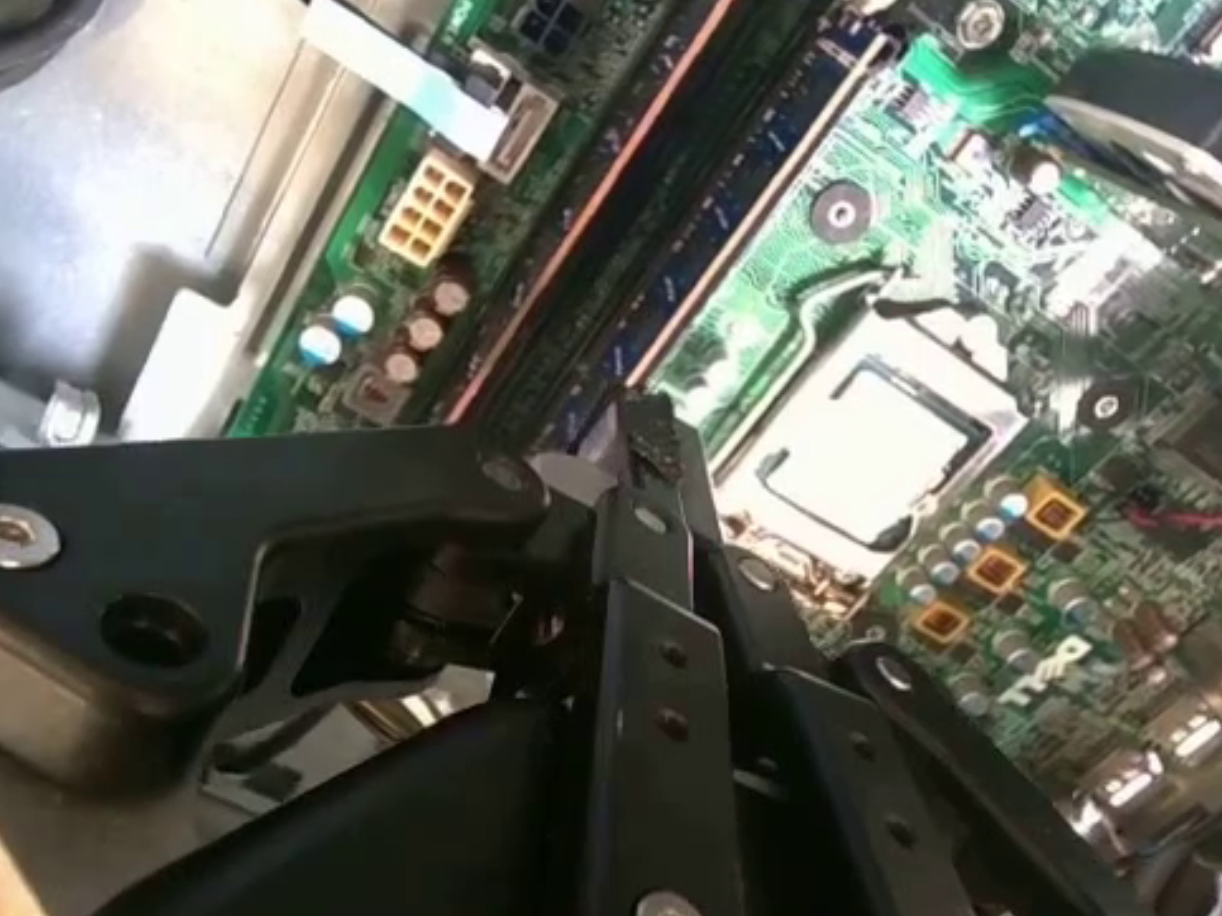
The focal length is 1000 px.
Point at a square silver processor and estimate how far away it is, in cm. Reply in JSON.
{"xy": [891, 423], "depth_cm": 21.2}
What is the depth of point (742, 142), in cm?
17.3
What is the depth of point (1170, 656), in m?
0.25
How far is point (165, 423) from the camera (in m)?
0.22
